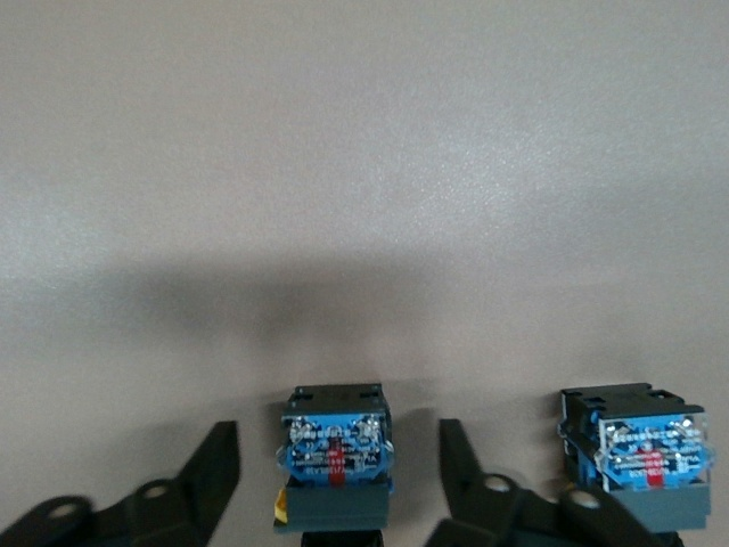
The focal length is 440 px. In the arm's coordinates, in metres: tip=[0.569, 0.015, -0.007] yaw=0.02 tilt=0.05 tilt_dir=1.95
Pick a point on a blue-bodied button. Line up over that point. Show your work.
Blue-bodied button: at (336, 450)
Going straight down, the gripper lands at: (338, 435)
Offset right in the picture ≈ 0.002 m
Offset up in the picture ≈ 0.010 m, after correcting for the viewing angle (in raw pixels, the point is below the landing spot)
Picture right, in the arm's axes = (cos(yaw), sin(yaw)) = (cos(0.02), sin(0.02)) = (1.000, 0.020)
Picture up, in the arm's axes = (-sin(yaw), cos(yaw)) = (-0.020, 1.000)
Move = offset right × picture right + offset up × picture up = 0.002 × (1.000, 0.020) + 0.010 × (-0.020, 1.000) = (0.002, 0.010) m
Target = tip + move = (0.569, 0.015) + (0.002, 0.010) = (0.571, 0.025) m
Distance to move = √(0.002² + 0.010²) = 0.010 m
Lined up to begin with (within 0.02 m)? 0.010 < 0.02, so yes
